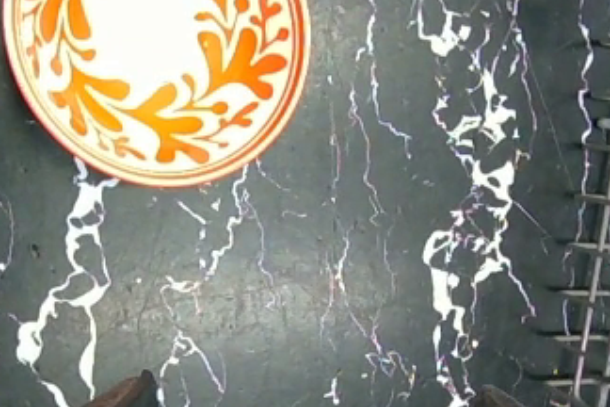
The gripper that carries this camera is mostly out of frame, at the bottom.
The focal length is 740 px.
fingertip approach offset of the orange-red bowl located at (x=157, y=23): 21 centimeters.
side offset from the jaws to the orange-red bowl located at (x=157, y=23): 7 centimeters to the left.
